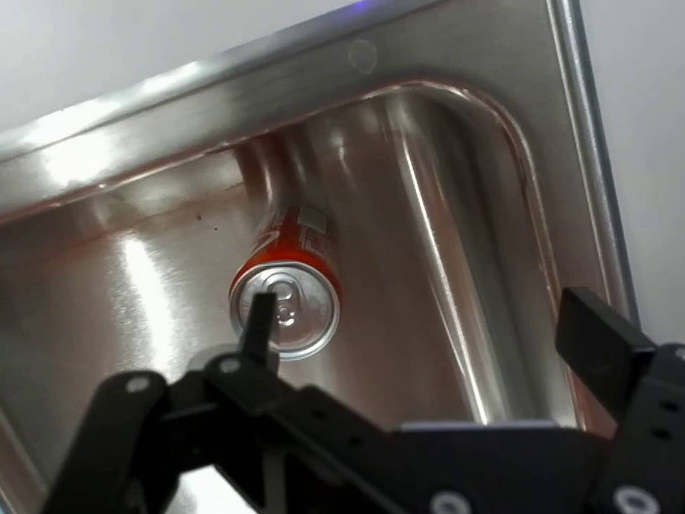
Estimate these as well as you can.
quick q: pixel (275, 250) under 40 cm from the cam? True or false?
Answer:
True.
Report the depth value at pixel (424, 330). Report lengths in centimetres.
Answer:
35.0 cm.
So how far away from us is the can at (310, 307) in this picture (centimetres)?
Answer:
25.2 cm.
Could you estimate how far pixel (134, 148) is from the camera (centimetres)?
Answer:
21.5 cm.
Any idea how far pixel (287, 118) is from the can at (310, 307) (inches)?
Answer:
3.5 in.
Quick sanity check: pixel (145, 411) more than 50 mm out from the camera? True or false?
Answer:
True.
